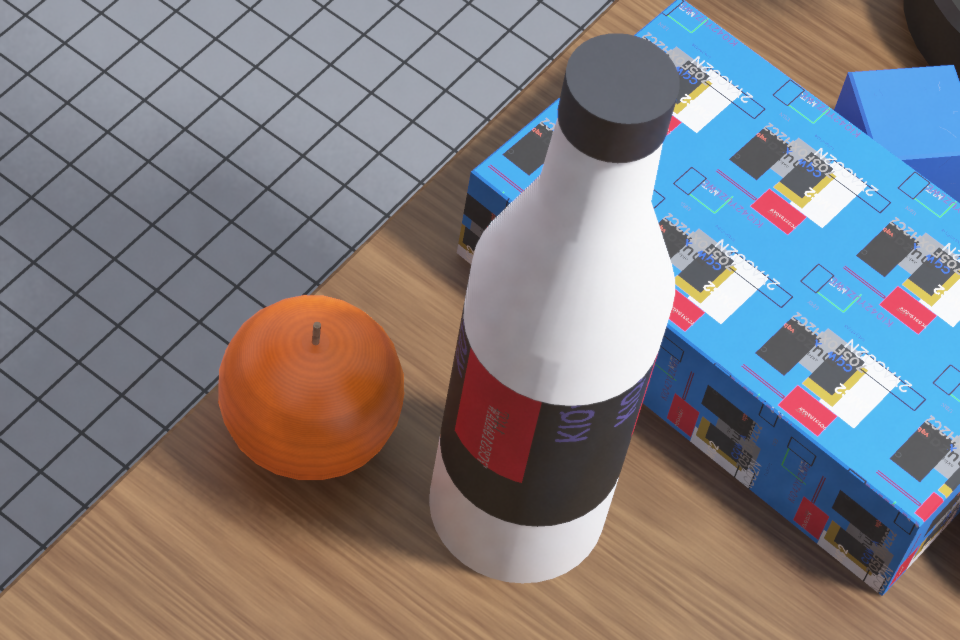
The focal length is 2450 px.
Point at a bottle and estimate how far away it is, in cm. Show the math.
Location: (561, 328)
Edges: (467, 288), (665, 327)
Apparent size = √((665 - 467)² + (327 - 288)²) = 202 px
Physical size ≈ 5.8 cm
Depth = focal length × physical size / apparent size = 2450 × 5.8 / 202 = 70.3 cm
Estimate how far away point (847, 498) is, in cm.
80.4
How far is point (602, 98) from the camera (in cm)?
63.4
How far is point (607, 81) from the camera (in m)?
0.637
